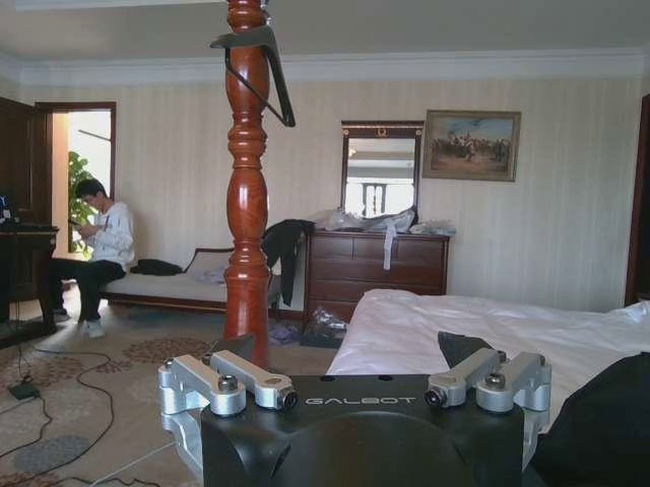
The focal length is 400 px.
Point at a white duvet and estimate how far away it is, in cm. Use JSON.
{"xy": [391, 337], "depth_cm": 108.7}
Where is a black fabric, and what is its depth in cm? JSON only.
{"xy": [280, 238], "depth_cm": 305.6}
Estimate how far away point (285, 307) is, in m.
3.60
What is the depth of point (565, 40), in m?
3.25
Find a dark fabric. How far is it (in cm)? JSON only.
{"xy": [91, 274], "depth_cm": 327.1}
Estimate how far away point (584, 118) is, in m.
3.45
